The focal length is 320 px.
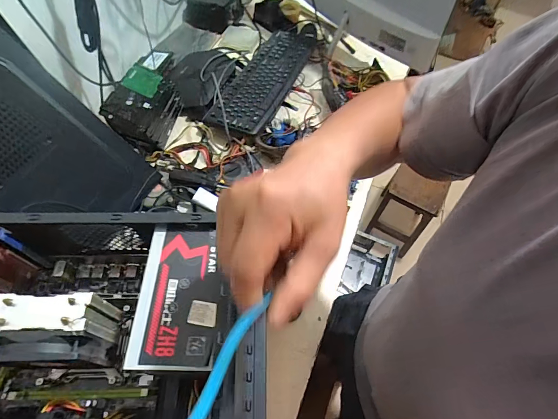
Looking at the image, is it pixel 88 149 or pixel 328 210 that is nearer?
pixel 328 210

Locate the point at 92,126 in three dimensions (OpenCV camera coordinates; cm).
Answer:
(-34.0, -15.1, 59.1)

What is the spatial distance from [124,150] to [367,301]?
56.5 centimetres

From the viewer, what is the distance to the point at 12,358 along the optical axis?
0.278 meters

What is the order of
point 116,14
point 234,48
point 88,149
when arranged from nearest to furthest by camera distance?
point 88,149
point 116,14
point 234,48

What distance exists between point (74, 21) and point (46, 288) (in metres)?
0.511

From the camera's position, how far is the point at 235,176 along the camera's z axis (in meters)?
0.747

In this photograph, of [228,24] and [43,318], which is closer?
[43,318]

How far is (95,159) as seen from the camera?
585 millimetres

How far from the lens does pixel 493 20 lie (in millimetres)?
1524

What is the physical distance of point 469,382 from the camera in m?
0.248

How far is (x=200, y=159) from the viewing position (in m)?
0.790

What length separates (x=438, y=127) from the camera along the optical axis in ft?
0.948

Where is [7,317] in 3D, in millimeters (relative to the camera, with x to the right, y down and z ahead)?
(-251, 100, 299)

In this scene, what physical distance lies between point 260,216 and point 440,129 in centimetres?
20.4

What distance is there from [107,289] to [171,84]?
0.471m

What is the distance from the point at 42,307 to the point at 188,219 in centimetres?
15.9

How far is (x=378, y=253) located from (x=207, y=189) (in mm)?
961

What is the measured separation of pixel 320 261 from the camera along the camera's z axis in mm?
193

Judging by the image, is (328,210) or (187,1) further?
(187,1)

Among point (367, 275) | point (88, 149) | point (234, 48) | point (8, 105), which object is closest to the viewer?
point (8, 105)

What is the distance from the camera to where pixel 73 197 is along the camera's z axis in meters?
0.578

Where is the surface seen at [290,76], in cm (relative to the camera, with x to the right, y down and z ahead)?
(3.0, -34.8, 84.6)
